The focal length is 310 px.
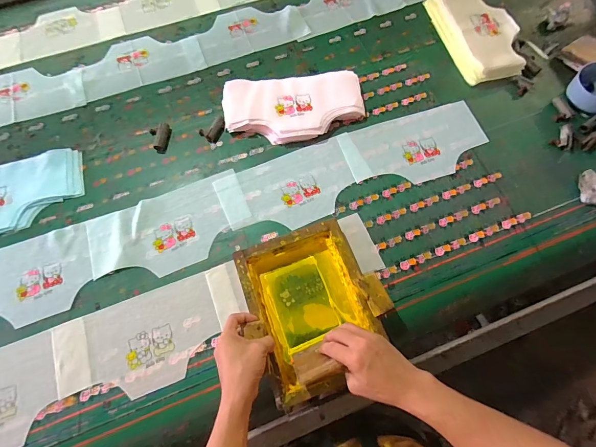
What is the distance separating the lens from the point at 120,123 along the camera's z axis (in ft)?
2.404

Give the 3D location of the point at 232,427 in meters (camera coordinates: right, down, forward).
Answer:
(-0.080, 0.250, 0.382)

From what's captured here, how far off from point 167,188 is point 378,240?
45.7 cm

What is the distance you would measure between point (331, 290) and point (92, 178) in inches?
22.43

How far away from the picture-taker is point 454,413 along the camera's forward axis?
1.265 feet

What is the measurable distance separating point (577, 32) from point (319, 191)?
806mm

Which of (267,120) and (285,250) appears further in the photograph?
(267,120)

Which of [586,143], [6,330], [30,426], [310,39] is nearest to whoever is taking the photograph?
[30,426]

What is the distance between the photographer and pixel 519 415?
125.1 centimetres

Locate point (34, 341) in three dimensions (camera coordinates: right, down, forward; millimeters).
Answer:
(-457, 204, 540)

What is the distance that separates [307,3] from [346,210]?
63.1 cm

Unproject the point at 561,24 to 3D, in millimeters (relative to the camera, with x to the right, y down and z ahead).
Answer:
(684, -517, 808)

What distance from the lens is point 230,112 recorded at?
69.7 cm

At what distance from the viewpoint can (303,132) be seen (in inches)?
27.20

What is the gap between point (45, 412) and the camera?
0.504 meters

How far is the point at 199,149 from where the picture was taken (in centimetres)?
70.2

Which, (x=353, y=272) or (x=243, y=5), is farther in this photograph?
(x=243, y=5)

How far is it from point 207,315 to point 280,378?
17.4 centimetres

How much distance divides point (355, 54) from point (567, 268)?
0.676 metres

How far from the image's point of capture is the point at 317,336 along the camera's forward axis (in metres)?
0.552

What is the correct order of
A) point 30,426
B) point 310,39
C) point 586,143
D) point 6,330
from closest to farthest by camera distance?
point 30,426
point 6,330
point 586,143
point 310,39

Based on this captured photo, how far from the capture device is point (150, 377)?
528 mm

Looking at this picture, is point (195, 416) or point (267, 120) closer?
point (195, 416)
